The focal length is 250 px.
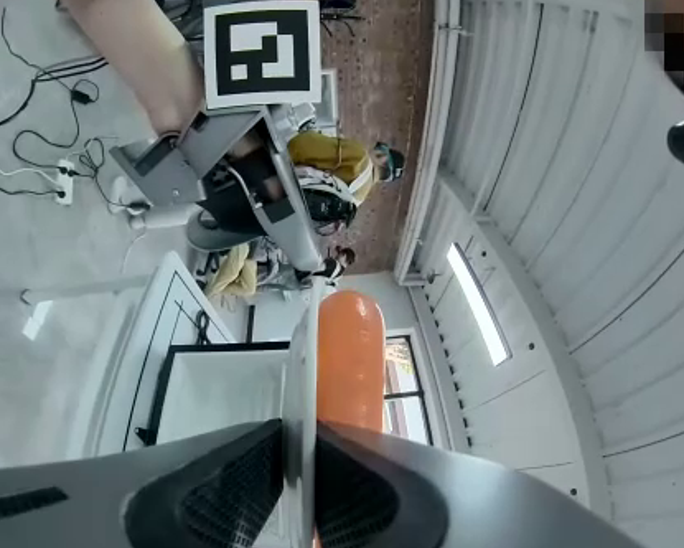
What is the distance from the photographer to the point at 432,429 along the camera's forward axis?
9.895 ft

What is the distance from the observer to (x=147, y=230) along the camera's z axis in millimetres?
1397

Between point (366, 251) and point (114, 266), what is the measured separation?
132.90 inches

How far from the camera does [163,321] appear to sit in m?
0.518

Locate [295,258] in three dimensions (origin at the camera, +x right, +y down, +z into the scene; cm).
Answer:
(-3.6, -1.3, 19.4)

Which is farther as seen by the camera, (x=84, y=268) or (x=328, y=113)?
(x=328, y=113)

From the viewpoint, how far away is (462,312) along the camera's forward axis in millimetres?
2973

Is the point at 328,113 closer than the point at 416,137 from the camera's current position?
Yes

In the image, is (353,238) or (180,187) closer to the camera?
(180,187)

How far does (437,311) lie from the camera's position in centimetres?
365.9

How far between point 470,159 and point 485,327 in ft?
5.710

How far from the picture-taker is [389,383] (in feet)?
11.607

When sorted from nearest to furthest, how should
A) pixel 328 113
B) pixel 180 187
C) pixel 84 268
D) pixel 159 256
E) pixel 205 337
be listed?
1. pixel 180 187
2. pixel 205 337
3. pixel 84 268
4. pixel 159 256
5. pixel 328 113

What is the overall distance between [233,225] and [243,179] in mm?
66

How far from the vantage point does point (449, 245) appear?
3.118 metres

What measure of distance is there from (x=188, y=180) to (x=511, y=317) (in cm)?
260.3

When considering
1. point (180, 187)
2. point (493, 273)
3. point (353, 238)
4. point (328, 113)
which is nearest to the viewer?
point (180, 187)

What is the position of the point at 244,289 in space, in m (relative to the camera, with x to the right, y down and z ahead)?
(-0.931, 0.143, 2.261)

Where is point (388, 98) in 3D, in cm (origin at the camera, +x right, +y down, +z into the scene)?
(53.7, -183.2, 239.3)

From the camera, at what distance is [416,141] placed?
278.7 cm

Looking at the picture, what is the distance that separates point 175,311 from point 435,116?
2860 mm

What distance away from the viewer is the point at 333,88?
1.833 metres

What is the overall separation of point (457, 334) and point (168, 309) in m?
3.280
